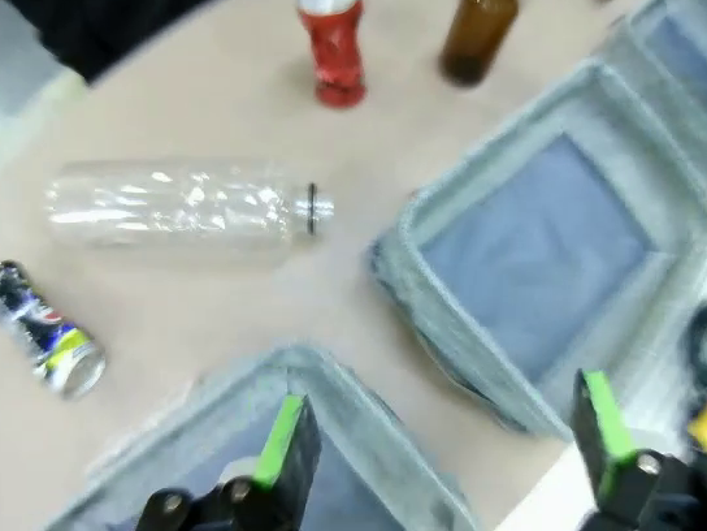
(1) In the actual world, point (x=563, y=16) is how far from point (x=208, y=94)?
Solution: around 44 cm
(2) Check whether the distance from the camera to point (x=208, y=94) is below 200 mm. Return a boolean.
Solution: false
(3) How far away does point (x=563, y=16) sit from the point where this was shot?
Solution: around 50 cm
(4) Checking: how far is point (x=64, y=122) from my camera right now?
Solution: around 42 cm
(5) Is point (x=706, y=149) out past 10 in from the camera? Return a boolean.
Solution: true
